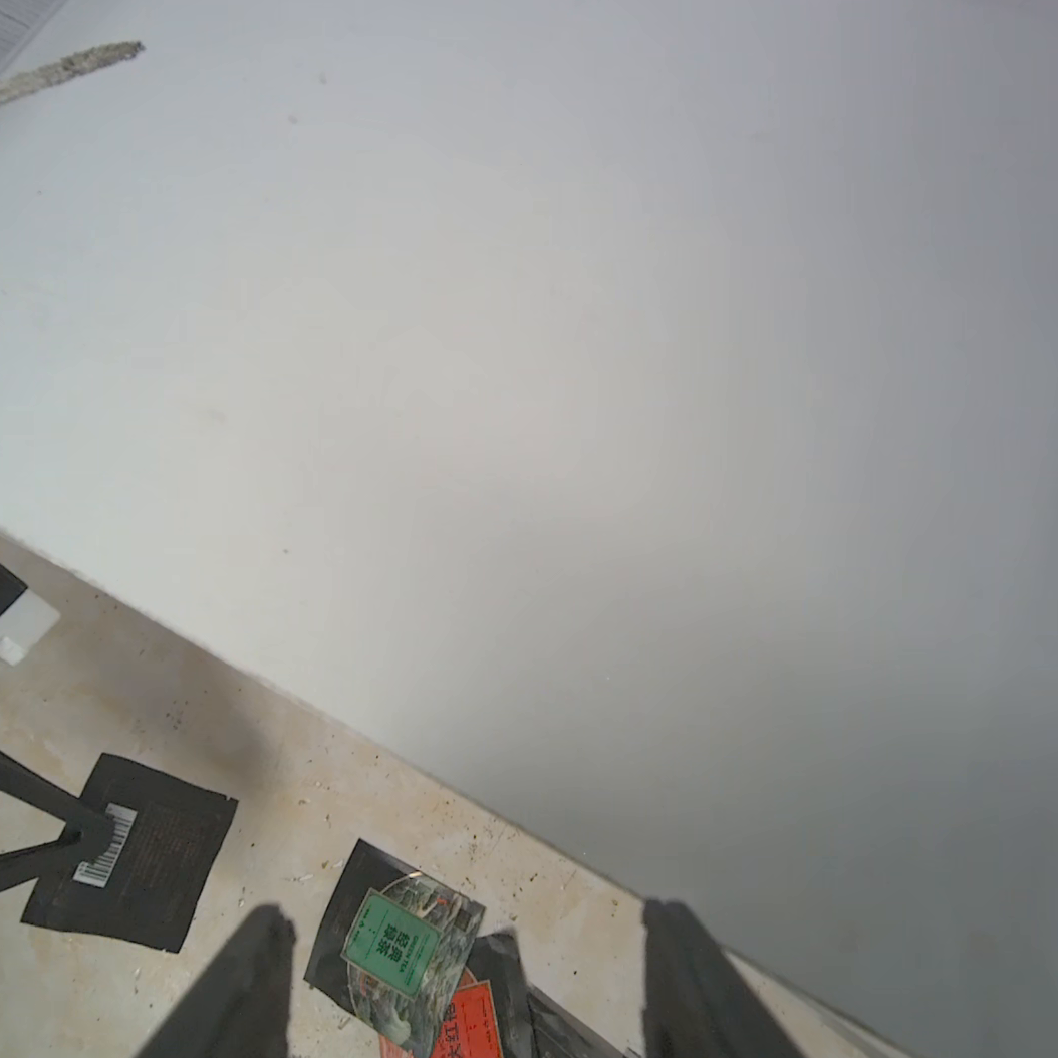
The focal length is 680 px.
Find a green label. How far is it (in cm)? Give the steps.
Position in the image: (387, 944)
Opposite edges: (354, 922), (426, 963)
Span in the image = sqrt((426 - 354)**2 + (963 - 922)**2) = 83 px
Real span ~ 4.7 cm
Depth = focal length * real span / span in the image = 680 * 4.7 / 83 = 38.5 cm
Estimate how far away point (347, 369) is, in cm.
13.8
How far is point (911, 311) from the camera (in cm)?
12.8
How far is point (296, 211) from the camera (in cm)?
15.3
